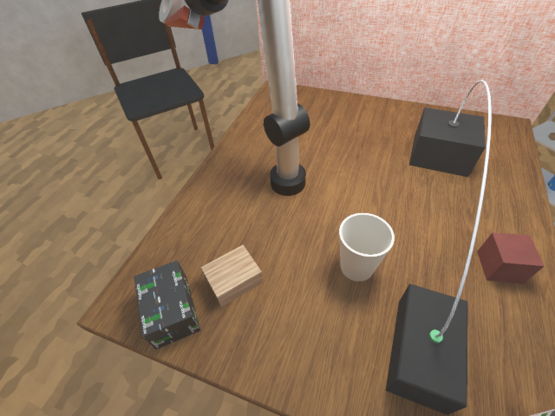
Question: how much further back is point [466, 155] compared to the cube at [509, 258]
(in inches) No need to be exact. Number only.
Answer: 6

Question: In terms of distance to the camera, which is greater: the cup at [363, 241] or point [41, 150]?
Answer: point [41, 150]

Question: What distance is there between the cube at [509, 258] and the block at [232, 275]? (in inches) No need to be exact. Number only.
Answer: 16

Question: Estimate the distance between the camera and the block at [232, 275]. (in inches) No need to be exact. Number only.
Answer: 19

Question: Please estimate how far point [499, 55] lies from the cup at [363, 241]. (in inches) No need to be exact. Number only.
Answer: 22

Question: Estimate depth: point [18, 185]. (in inches) No need to be exact. Number only.
Answer: 80

Question: So how far away from us is point [252, 237] in this picture? (in inches) No need to be exact. Number only.
Answer: 23

Question: how about point [499, 55], is it farther than 64 inches from the camera
Answer: nope

